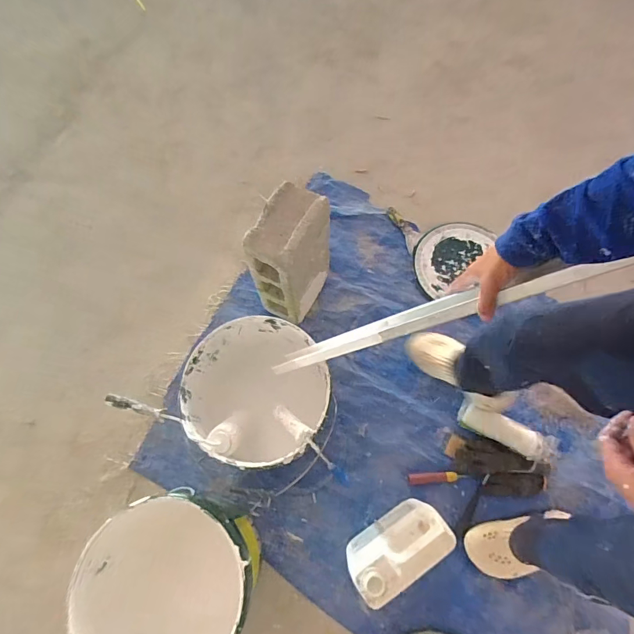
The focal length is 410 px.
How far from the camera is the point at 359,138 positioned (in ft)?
4.58

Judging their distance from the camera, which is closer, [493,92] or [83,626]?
[83,626]

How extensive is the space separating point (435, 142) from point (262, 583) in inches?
55.16

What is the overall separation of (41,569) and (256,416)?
0.67 meters

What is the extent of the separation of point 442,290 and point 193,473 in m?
0.85

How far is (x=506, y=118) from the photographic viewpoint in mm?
1500

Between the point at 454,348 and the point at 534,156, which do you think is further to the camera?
the point at 534,156

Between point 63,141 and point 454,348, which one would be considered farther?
point 63,141

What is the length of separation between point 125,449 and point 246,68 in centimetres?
135.8

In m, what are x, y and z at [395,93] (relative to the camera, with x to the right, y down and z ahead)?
(0.279, -0.798, 1.448)

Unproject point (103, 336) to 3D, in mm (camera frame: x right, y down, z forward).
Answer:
(-628, 57, 1192)

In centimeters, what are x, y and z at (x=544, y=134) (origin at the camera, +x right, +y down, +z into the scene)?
(86.2, -69.4, 154.1)

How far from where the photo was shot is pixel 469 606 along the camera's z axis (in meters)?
0.92

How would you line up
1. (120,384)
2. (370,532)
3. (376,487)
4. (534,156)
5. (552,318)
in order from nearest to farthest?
(552,318) → (370,532) → (376,487) → (120,384) → (534,156)

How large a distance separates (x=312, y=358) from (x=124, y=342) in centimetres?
69.3

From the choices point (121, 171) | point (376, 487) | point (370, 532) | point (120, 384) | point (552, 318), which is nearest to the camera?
point (552, 318)

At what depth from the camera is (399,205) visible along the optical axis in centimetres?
133.0

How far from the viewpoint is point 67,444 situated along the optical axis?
1102 mm

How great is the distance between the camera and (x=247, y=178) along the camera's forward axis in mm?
1319

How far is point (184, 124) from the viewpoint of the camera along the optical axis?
140.4 cm

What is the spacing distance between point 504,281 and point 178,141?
127.9 centimetres

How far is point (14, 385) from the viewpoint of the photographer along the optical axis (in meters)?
1.16

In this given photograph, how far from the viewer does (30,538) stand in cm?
102.7
